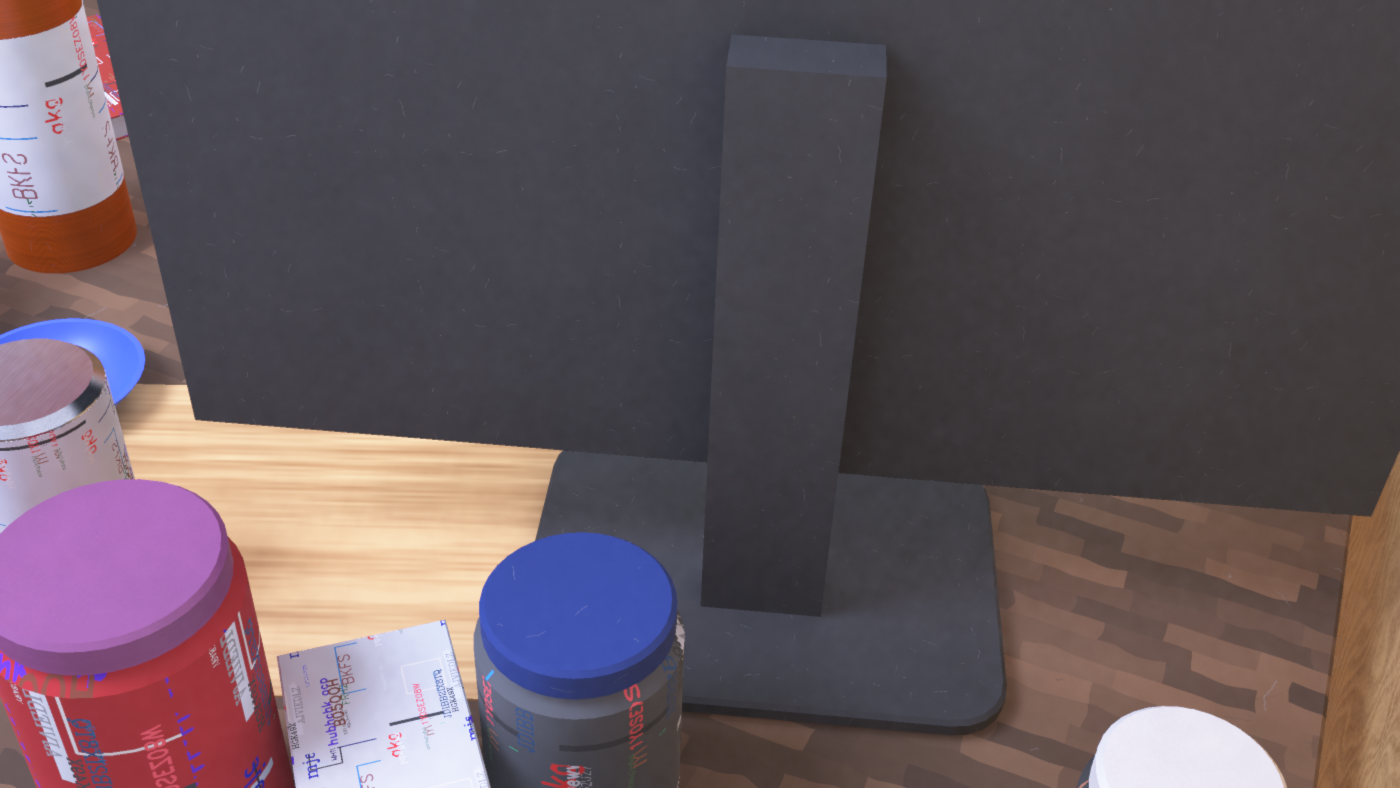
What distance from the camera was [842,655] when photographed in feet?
2.180

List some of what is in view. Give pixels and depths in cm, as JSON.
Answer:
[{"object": "monitor", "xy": [1009, 301], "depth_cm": 59.7}]

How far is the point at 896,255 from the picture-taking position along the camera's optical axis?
0.588 meters

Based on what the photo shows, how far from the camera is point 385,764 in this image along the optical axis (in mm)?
531

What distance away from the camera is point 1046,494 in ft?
2.520

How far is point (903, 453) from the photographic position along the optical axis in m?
0.652

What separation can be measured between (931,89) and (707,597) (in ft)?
0.847

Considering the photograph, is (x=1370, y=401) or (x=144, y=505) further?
(x=1370, y=401)

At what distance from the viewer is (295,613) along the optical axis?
2.252ft

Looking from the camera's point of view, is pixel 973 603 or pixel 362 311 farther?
pixel 973 603

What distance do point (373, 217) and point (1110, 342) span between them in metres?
0.300

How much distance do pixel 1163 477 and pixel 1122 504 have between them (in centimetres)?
12.0

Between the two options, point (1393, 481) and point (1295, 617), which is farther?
point (1393, 481)

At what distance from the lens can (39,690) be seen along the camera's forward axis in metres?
0.480

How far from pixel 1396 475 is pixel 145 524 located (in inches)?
25.76

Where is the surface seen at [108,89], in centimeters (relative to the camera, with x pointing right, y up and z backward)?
(-40.8, 21.0, -103.3)

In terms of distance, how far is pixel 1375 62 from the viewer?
0.521 meters

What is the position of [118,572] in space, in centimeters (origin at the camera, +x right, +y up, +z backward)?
(-19.2, -5.9, -49.5)
